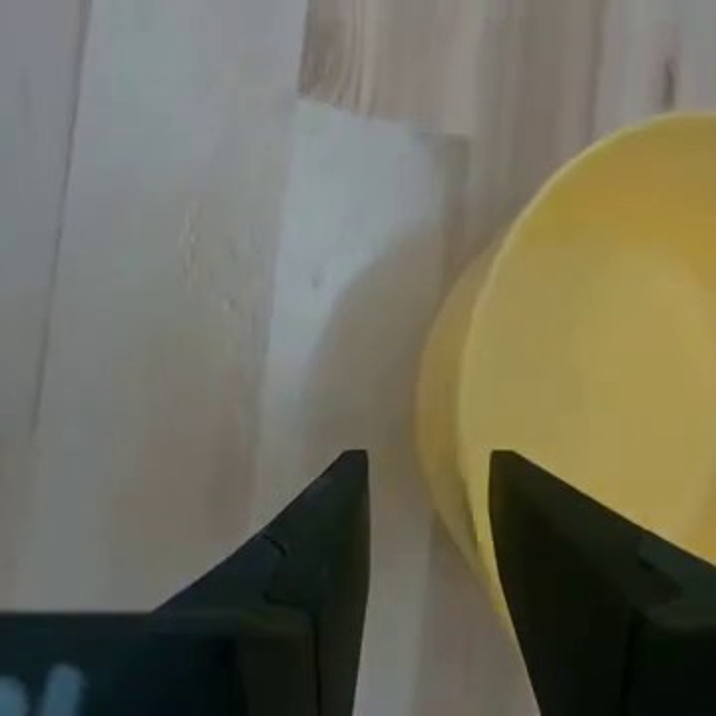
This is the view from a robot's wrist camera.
How far the fingers are from the yellow bowl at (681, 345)?

roughly 9.3 centimetres

